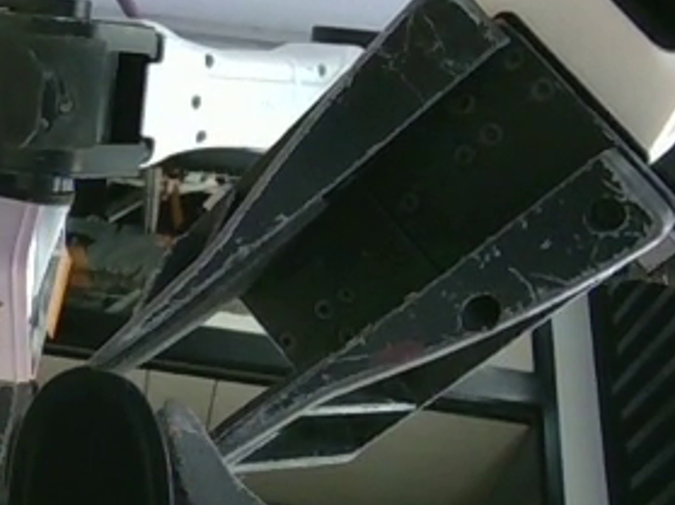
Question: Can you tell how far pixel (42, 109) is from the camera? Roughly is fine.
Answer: 16 inches

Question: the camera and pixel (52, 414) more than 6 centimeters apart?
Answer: yes

